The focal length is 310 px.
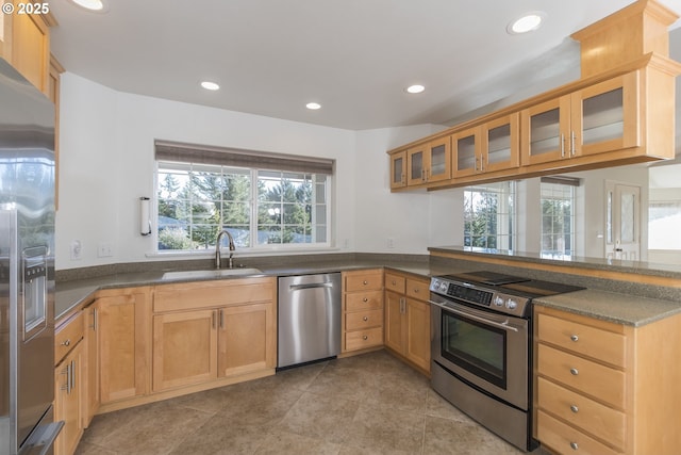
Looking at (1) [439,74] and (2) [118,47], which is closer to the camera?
(2) [118,47]

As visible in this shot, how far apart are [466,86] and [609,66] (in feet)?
3.21

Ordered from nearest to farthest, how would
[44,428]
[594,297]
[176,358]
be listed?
[44,428]
[594,297]
[176,358]

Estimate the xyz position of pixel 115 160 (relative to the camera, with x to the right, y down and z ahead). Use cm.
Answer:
(-194, -58, 268)

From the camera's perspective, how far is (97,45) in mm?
1998

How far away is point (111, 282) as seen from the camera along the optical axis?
2.20 meters

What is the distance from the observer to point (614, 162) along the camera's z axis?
1.85m

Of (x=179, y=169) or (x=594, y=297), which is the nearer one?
(x=594, y=297)

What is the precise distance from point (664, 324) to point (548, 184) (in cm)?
392

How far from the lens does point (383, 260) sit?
367cm

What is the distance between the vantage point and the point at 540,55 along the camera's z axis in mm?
2105

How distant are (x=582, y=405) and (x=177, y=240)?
324cm

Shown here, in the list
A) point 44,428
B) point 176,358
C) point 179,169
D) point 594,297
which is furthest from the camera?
point 179,169

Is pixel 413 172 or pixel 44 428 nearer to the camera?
pixel 44 428

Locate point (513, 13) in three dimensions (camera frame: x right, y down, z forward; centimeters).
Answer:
(94, -116, 169)

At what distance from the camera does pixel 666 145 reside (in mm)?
1678

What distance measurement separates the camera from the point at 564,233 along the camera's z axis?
5059 millimetres

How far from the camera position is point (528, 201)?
453 centimetres

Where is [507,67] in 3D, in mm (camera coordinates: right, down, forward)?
(1210, -1160, 2262)

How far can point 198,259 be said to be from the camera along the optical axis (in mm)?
2963

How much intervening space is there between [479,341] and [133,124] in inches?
130

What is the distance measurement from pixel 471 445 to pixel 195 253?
2681 mm

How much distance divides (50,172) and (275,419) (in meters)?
1.90
